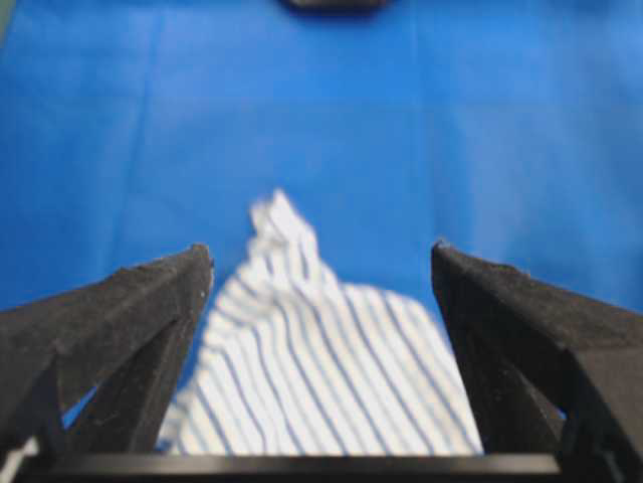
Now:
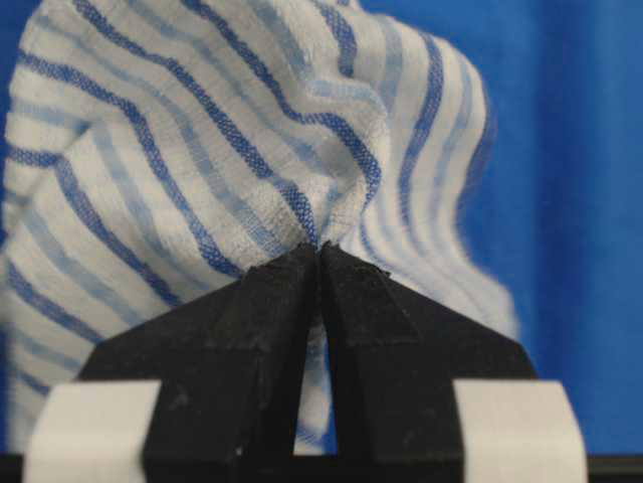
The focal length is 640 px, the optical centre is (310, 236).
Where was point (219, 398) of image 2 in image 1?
on the gripper
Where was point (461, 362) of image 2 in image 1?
on the gripper
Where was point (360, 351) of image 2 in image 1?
on the gripper
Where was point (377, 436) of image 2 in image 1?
on the gripper
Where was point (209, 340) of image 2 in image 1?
on the gripper
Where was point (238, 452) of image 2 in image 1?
on the gripper
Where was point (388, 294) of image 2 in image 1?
on the gripper
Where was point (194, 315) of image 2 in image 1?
on the gripper
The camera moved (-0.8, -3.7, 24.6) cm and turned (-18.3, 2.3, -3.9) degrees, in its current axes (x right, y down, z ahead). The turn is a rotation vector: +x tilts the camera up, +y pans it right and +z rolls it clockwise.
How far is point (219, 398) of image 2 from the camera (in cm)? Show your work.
Match in image 1: it moves with the camera, so can't triangulate
Depth ≈ 8.7 cm
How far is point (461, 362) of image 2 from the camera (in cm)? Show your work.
Match in image 1: it moves with the camera, so can't triangulate
Depth ≈ 8.9 cm
